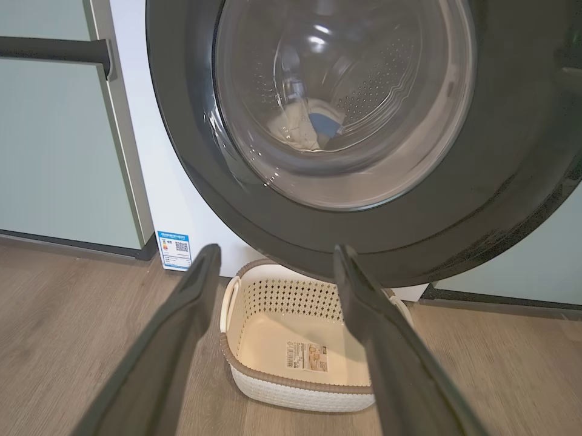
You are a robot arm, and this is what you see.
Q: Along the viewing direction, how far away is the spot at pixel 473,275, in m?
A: 0.625m
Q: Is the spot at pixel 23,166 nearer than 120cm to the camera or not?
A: Yes
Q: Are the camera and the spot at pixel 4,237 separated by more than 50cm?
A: Yes
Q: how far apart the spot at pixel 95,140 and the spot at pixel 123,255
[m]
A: 0.352m
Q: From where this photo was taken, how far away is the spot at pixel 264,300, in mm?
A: 617mm
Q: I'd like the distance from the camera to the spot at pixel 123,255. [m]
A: 0.736m
